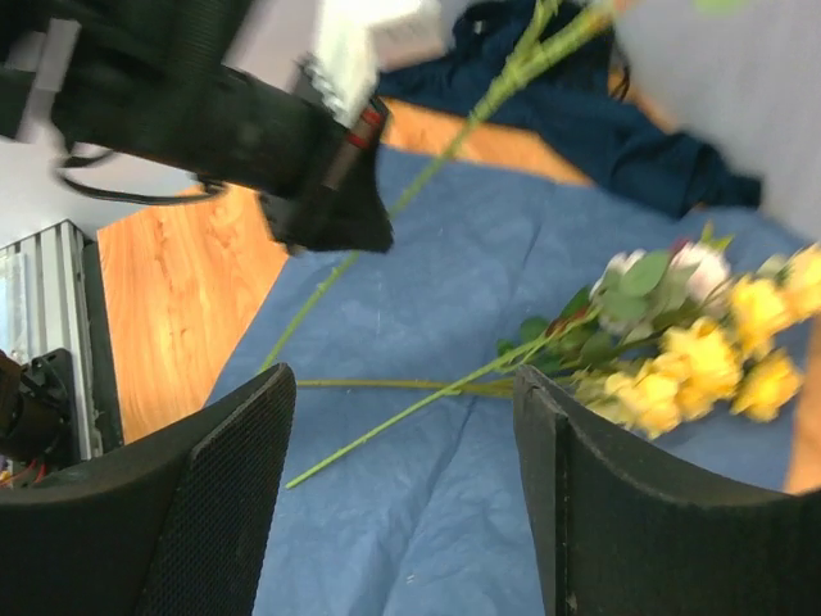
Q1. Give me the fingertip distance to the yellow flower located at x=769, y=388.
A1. It measures 413 millimetres.

